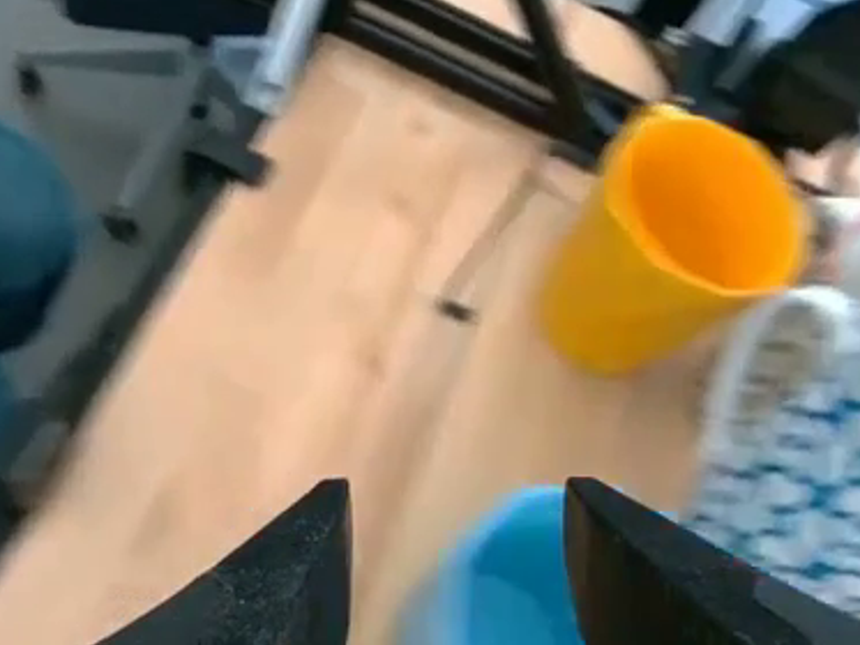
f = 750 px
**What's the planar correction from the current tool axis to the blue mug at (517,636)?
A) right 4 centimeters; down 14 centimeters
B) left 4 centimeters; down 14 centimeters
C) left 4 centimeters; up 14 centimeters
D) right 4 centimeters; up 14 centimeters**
A)

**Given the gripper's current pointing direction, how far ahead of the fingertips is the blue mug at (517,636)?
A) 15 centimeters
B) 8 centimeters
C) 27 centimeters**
A)

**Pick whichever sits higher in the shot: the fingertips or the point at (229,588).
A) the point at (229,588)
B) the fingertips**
B)

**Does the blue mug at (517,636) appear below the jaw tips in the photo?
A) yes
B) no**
A)

